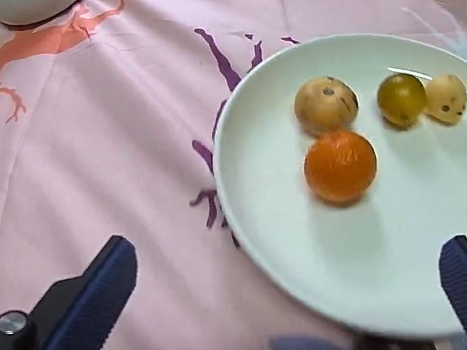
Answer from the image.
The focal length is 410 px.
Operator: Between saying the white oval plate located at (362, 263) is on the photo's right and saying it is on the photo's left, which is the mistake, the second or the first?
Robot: the second
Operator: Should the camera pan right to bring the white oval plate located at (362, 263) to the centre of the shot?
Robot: yes
